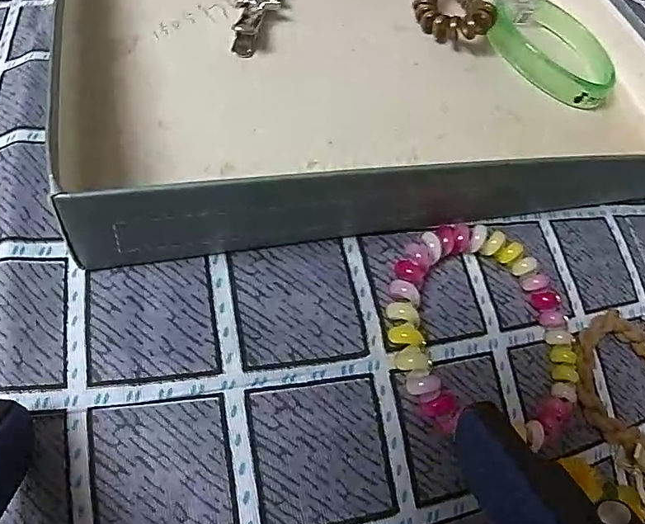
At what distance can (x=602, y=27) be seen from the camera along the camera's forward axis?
254 millimetres

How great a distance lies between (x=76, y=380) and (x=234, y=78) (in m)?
0.113

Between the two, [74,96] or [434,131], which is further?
[434,131]

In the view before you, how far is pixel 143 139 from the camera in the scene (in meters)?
0.148

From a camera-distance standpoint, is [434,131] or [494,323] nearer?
[494,323]

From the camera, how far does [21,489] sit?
97 millimetres

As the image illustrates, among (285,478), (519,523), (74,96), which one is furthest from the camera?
(74,96)

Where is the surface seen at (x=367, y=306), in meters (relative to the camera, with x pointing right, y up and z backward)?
(0.013, -0.012, -0.142)

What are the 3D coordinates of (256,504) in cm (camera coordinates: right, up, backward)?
(-1.4, -5.7, -11.0)

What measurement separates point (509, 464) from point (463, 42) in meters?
0.187

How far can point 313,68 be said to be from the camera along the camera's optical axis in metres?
0.179

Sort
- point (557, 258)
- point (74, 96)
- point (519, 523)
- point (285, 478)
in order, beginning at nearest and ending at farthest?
point (519, 523), point (285, 478), point (74, 96), point (557, 258)

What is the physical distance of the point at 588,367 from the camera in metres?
0.146

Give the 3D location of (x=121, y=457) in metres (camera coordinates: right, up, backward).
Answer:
(-0.046, -0.047, -0.108)

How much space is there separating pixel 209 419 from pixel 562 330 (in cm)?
11.0

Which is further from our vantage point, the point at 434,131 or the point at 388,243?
the point at 434,131

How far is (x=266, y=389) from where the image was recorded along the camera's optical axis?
12.4 cm

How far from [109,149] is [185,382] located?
75 mm

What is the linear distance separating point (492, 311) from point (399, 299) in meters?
0.033

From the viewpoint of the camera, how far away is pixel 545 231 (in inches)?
6.86

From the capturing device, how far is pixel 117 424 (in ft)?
0.365

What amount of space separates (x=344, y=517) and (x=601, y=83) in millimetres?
215

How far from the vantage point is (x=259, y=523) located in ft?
0.355
